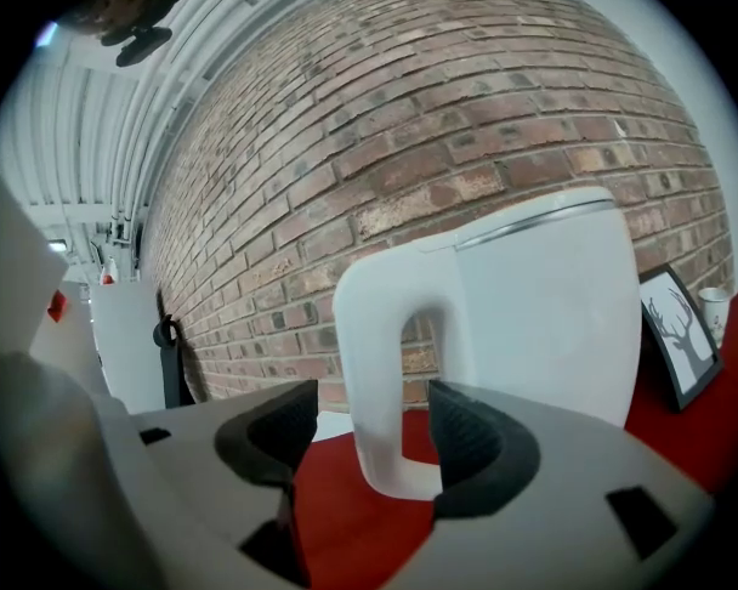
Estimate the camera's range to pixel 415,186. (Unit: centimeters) 24.7
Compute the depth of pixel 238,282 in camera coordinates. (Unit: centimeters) 44.1
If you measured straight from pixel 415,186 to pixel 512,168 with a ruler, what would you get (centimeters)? 14.7
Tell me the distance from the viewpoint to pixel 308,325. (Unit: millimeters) 359
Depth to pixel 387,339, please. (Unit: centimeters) 8.8
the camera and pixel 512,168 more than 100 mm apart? yes
